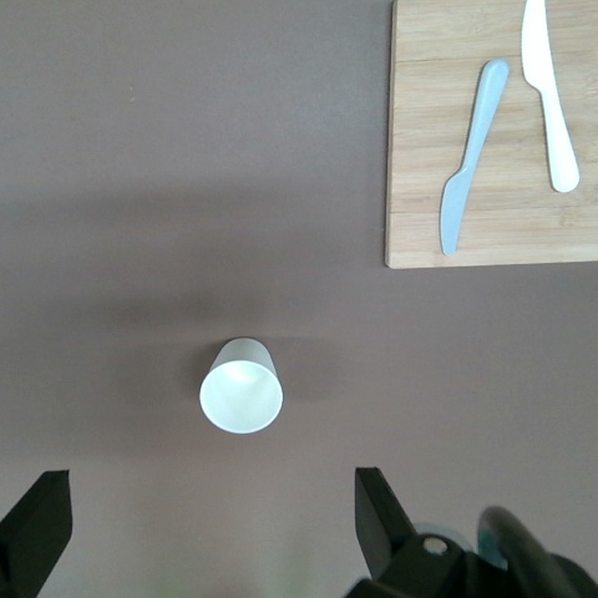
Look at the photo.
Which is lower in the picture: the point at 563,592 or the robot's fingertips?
The point at 563,592 is lower in the picture.
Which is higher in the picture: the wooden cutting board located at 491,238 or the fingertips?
The wooden cutting board located at 491,238 is higher in the picture.
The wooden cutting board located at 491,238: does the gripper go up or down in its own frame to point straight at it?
In the gripper's own frame, the vertical direction toward the wooden cutting board located at 491,238 is up.
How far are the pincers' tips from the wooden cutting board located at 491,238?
Around 0.407 meters to the wooden cutting board located at 491,238.
